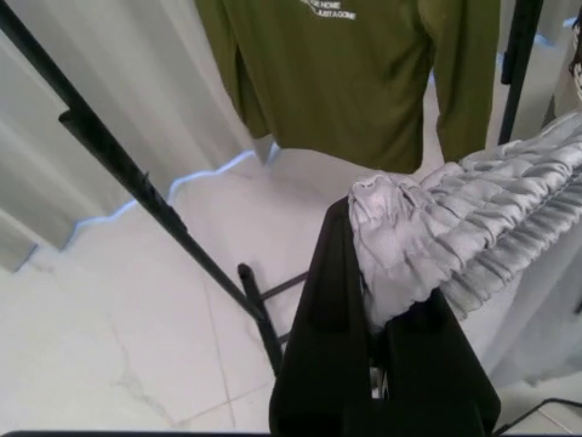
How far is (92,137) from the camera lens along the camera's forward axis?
54.5 centimetres

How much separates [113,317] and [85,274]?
0.721 ft

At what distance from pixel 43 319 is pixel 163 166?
61.0 cm

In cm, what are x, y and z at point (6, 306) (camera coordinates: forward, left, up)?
(136.1, 92.5, -28.8)

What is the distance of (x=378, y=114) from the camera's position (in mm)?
610

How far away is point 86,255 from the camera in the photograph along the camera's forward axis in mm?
1402

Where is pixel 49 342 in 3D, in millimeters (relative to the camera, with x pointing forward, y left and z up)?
(1235, 719, -373)

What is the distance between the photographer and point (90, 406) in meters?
1.081

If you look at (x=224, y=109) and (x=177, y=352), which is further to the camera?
(x=224, y=109)

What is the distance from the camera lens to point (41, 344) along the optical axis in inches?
48.76

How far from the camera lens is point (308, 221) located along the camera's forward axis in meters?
1.236

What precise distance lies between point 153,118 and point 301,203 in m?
0.534

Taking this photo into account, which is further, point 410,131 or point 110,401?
point 110,401

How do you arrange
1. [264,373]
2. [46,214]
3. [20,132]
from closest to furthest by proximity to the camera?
1. [264,373]
2. [20,132]
3. [46,214]

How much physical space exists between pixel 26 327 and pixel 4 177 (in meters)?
0.464

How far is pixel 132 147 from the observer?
1302 mm

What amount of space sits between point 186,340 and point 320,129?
728 millimetres

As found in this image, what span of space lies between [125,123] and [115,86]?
0.386ft

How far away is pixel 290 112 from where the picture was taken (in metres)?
0.723

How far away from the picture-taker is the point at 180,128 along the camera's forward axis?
1315 mm

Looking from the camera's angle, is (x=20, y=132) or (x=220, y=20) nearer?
(x=220, y=20)

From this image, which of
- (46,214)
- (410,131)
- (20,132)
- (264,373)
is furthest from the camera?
(46,214)

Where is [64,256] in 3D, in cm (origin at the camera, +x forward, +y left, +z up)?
(142.8, 77.7, -13.2)
